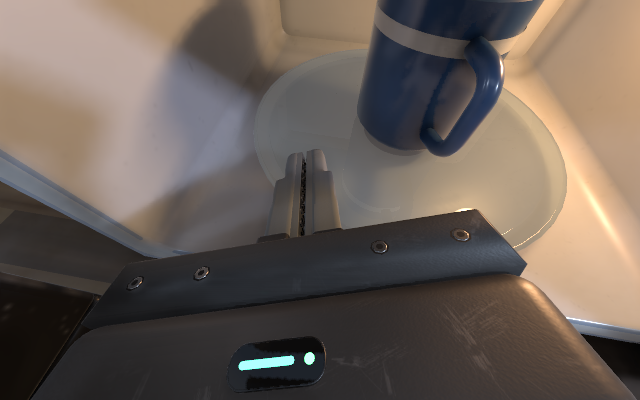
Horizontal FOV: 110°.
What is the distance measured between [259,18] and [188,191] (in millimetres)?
192

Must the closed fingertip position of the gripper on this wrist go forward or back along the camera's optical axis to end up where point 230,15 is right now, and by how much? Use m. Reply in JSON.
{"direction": "forward", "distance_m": 0.025}

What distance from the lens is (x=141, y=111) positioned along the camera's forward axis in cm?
11.3

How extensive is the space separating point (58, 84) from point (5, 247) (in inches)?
7.80

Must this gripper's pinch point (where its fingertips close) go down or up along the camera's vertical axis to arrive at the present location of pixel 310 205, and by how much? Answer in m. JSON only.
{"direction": "down", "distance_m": 0.026}

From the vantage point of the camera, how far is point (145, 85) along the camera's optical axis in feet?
0.371

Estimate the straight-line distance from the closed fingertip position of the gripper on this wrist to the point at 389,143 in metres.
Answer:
0.064

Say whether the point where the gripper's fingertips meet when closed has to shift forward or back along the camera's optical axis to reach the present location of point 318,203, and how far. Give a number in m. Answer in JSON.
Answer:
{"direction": "back", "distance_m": 0.052}

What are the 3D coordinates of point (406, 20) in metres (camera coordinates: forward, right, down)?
(0.110, 0.042, -0.088)

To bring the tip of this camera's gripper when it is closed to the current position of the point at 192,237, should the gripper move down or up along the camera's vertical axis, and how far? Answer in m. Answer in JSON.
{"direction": "down", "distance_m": 0.047}

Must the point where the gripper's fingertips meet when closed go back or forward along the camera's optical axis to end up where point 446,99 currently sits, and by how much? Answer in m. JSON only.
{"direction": "back", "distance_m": 0.020}

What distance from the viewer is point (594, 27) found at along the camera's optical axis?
7.47 inches

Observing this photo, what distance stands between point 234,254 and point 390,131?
134 mm

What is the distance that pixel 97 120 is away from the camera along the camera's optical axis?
9.4 centimetres

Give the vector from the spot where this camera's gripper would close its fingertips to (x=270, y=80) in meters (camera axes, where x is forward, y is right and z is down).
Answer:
(0.087, -0.044, -0.102)

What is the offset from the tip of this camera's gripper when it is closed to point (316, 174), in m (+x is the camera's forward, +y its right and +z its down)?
(-0.033, 0.006, 0.010)

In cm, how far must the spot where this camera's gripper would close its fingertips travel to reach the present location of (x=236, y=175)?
5.8

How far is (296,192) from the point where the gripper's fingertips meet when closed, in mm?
45

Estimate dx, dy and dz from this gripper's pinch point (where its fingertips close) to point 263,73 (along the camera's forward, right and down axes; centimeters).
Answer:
(9.0, -5.2, -11.1)

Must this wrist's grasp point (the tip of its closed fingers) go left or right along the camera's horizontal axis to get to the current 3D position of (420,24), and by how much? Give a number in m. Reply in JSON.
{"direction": "right", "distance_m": 0.056}
